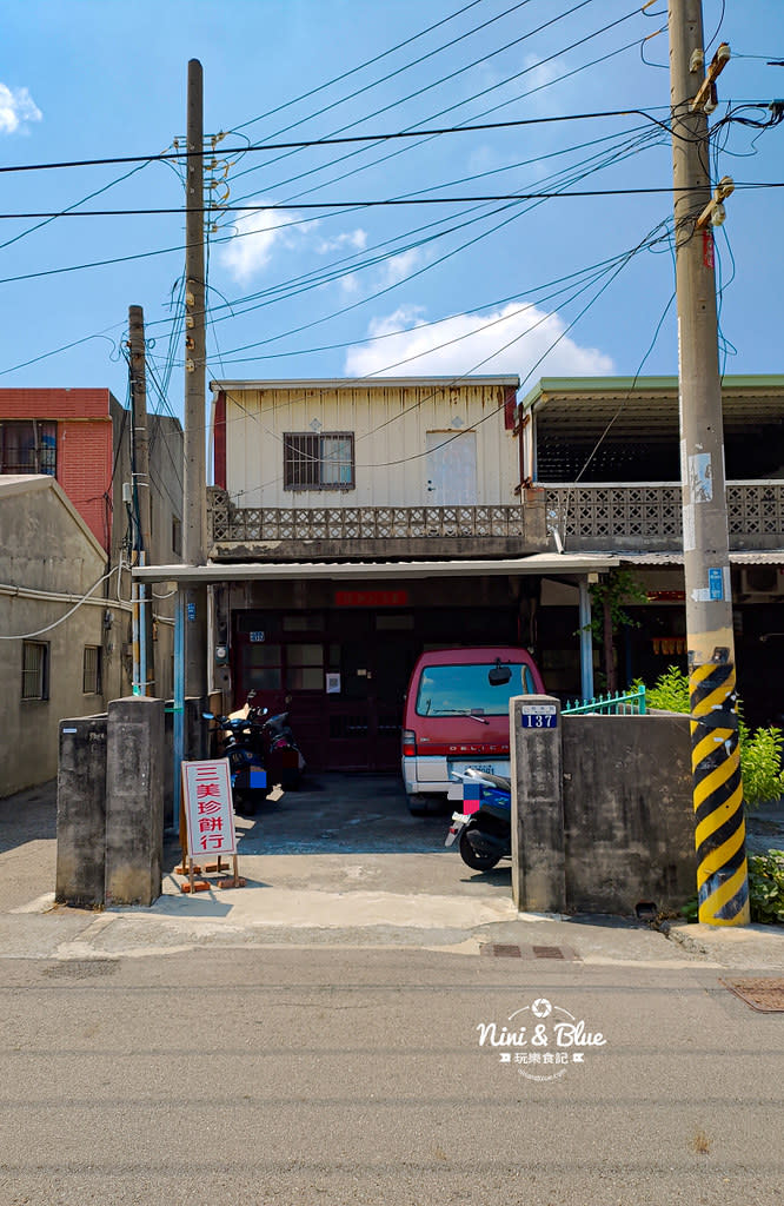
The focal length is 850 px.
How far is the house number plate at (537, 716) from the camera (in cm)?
698.0
